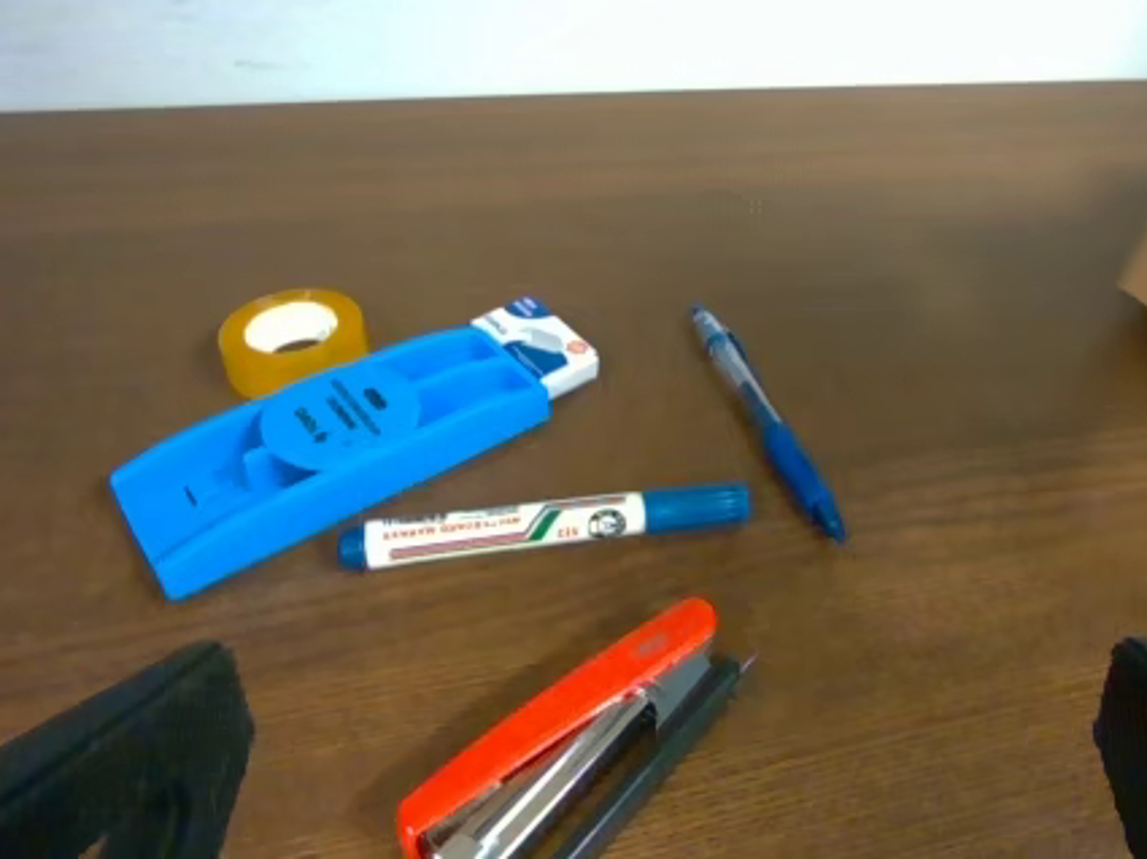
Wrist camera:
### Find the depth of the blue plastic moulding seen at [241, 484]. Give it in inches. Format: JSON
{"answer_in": 11.4}

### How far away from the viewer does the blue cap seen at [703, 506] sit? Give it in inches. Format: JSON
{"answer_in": 12.2}

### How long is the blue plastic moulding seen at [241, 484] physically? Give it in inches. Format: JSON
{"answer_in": 6.8}

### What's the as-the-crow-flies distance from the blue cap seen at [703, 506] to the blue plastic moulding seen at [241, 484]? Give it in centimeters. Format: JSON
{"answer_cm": 15.5}

